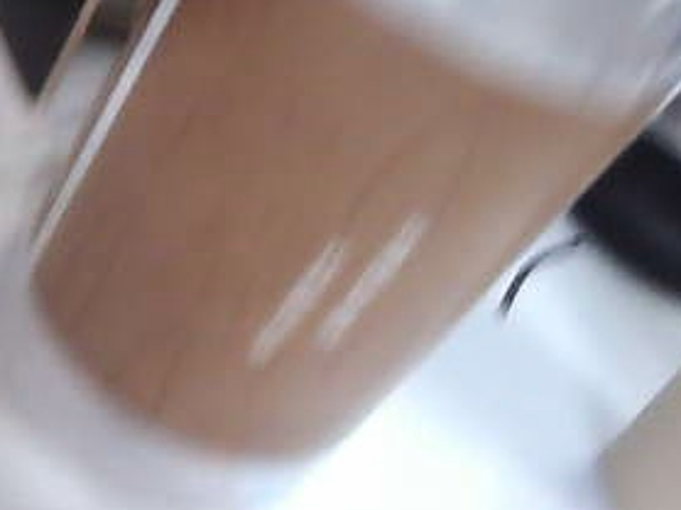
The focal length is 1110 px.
Estimate the camera's range to the surface at x=388, y=158. No need to be exact. Answer in a sentence.
Answer:
Looking through the camera, the surface at x=388, y=158 is about 20 cm away.
dist the surface at x=378, y=491 to the surface at x=498, y=52? No need to be exact. Answer in a sentence.
Answer:
The straight-line distance between the surface at x=378, y=491 and the surface at x=498, y=52 is 16 cm.
Taking the surface at x=498, y=52 as the closer one, how much farther is the surface at x=258, y=442? No need to be exact. Answer in a sentence.
Answer:
From the camera, the surface at x=258, y=442 is more distant than the surface at x=498, y=52 by 7 cm.
Depth estimate for the surface at x=238, y=1, please. No need to be exact. Answer in a sentence.
Answer:
The camera depth at the surface at x=238, y=1 is 19 cm.
Camera-to-surface at x=378, y=491 range? No need to be exact. Answer in a sentence.
Answer:
From the viewpoint of this photo, the surface at x=378, y=491 is 31 cm away.
Of the two, the surface at x=160, y=275 and the surface at x=28, y=420, which is closest to the camera? Answer in a sentence.
Answer:
Of the two, the surface at x=160, y=275 and the surface at x=28, y=420, the one nearest the camera is the surface at x=160, y=275.
How long would a straight line from the surface at x=28, y=420 to the surface at x=238, y=1 be? No need to be exact. Answer in a sentence.
Answer:
From the surface at x=28, y=420 to the surface at x=238, y=1 it is 12 cm.
